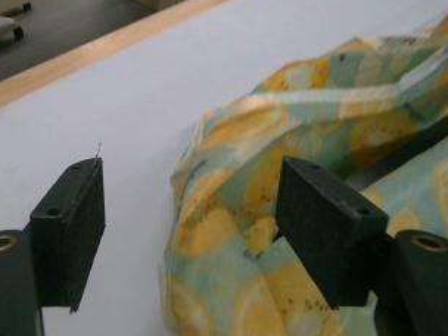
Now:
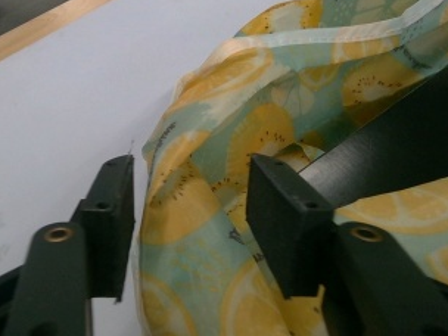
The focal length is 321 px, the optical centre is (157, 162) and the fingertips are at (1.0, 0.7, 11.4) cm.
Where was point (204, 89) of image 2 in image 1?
[229, 133]
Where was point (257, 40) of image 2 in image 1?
[275, 97]
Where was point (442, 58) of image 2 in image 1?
[436, 113]
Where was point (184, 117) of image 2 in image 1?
[214, 156]
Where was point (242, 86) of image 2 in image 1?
[262, 134]
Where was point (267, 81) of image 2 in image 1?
[282, 132]
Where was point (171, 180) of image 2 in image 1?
[201, 207]
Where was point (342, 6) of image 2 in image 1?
[346, 67]
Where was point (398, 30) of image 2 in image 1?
[396, 93]
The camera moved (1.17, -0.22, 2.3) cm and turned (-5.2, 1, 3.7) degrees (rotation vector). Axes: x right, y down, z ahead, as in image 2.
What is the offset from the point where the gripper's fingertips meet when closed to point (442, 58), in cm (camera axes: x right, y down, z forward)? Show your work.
Match in image 1: (436, 113)
Lens distortion: small
With the camera's turn undone = (436, 113) rotated by (5.2, -1, -3.7) degrees = (427, 66)
Shift in x = 427 − 442 = -15 px
Pixels from centre = 427 − 157 = 270 px
Depth = (focal length × move right − pixels from centre × move ahead) / shift = (321 × 1.17 − 270 × 2.3) / (-15) = (375.57 − 621) / (-15) = -245.43 / (-15) = 16.4 cm
Right of the camera = (x − centre x) × depth / focal length = (442 − 157) × 16.4 / 321 = 14.6 cm
Down from the camera = (y − centre y) × depth / focal length = (58 − 162) × 16.4 / 321 = -5.3 cm
Offset = (right, down, depth) − fingertips = (14.6, -5.3, 16.4) − (1.0, 0.7, 11.4) = (13.6, -6.0, 5.0) cm
Would closing now pinch that exact spot? no
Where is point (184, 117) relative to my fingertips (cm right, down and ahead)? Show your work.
Match in image 1: (214, 156)
Lens distortion: small
With the camera's turn undone = (214, 156) rotated by (5.2, -1, -3.7) degrees = (207, 123)
Shift in x = 207 − 184 = 23 px
Pixels from centre = 207 − 157 = 50 px
Depth = (focal length × move right − pixels from centre × move ahead) / shift = (321 × 1.17 − 50 × 2.3) / 23 = (375.57 − 115) / 23 = 260.57 / 23 = 11.3 cm
Right of the camera = (x − centre x) × depth / focal length = (184 − 157) × 11.3 / 321 = 1.0 cm
Down from the camera = (y − centre y) × depth / focal length = (117 − 162) × 11.3 / 321 = -1.6 cm
Offset = (right, down, depth) − fingertips = (1.0, -1.6, 11.3) − (1.0, 0.7, 11.4) = (0.0, -2.3, -0.1) cm
Would closing now pinch that exact spot? no
